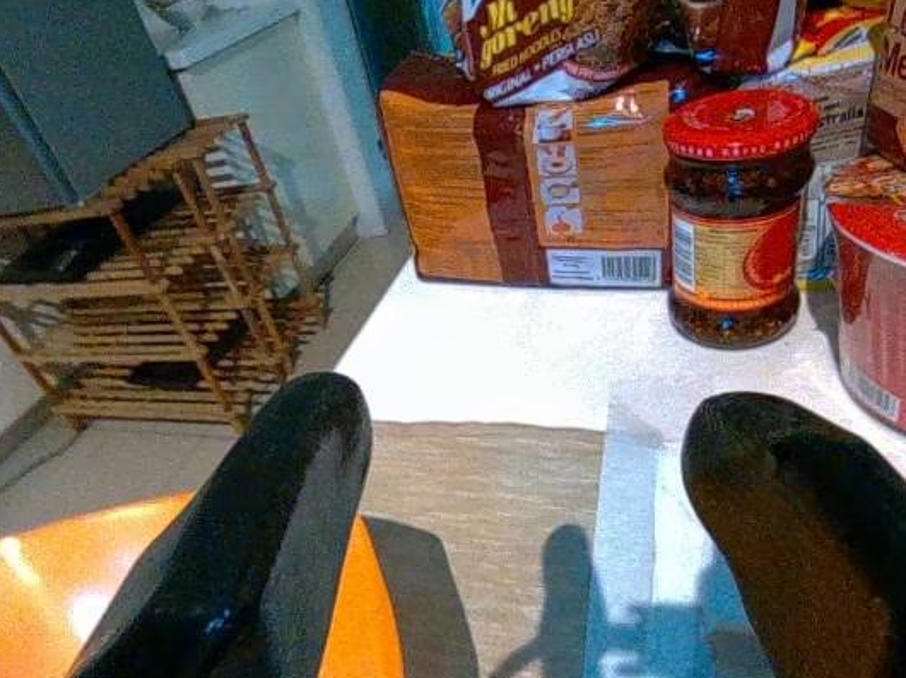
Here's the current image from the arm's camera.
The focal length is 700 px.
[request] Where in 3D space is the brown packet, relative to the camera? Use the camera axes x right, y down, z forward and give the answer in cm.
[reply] (2.6, -9.7, 35.7)
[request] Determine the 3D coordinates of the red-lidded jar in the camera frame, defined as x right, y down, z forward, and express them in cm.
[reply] (10.9, -6.3, 28.3)
